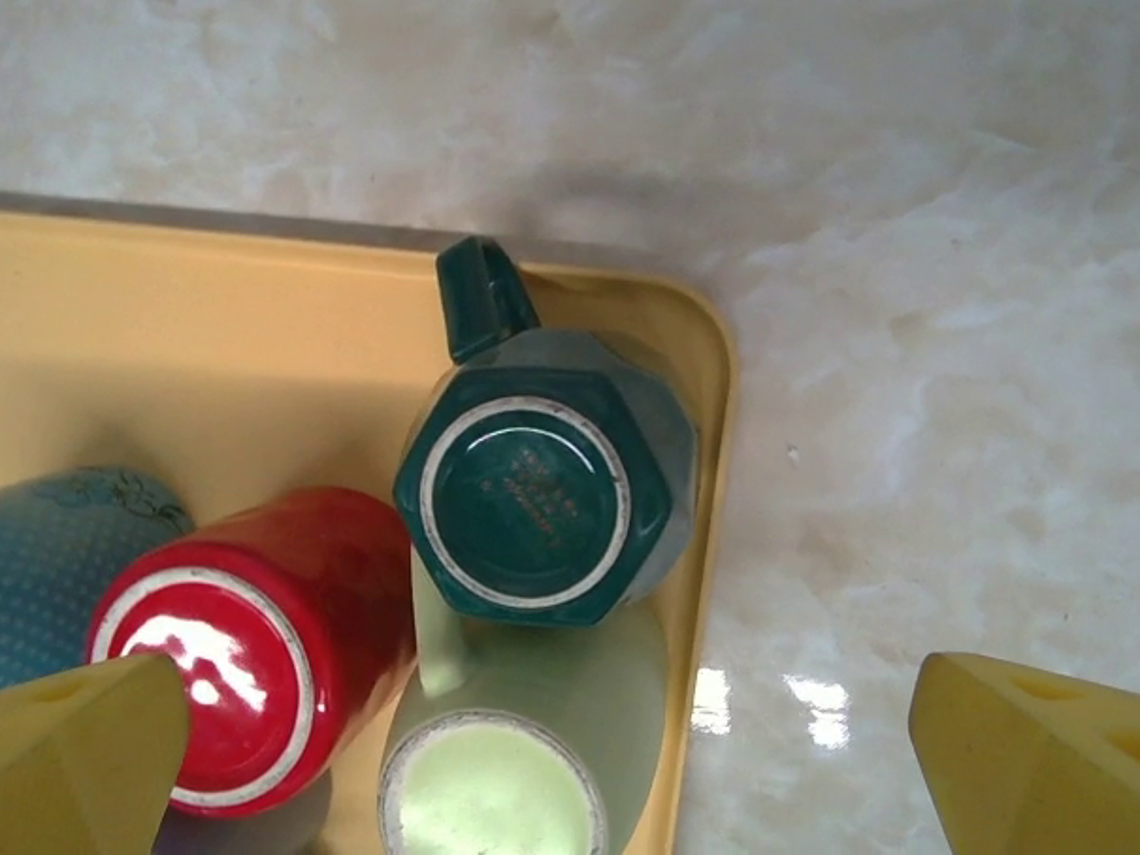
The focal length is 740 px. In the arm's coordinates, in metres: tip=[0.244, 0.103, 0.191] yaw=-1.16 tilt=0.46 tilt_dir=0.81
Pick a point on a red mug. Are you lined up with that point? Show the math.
Red mug: pixel (277, 605)
Going straight down, the gripper lands at: (604, 566)
Error right in the picture ≈ -0.093 m
Error up in the picture ≈ -0.021 m
Picture right, in the arm's axes = (cos(yaw), sin(yaw)) = (cos(-1.16), sin(-1.16)) = (0.399, -0.917)
Picture up, in the arm's axes = (-sin(yaw), cos(yaw)) = (0.917, 0.399)
Move = error right × picture right + error up × picture up = -0.093 × (0.399, -0.917) + (-0.021) × (0.917, 0.399) = (-0.056, 0.077) m
Goal = tip + move = (0.244, 0.103) + (-0.056, 0.077) = (0.188, 0.180) m
Length of the move = √((-0.056)² + 0.077²) = 0.095 m
Lined up (within 0.02 m)? 0.095 ≥ 0.02, so no
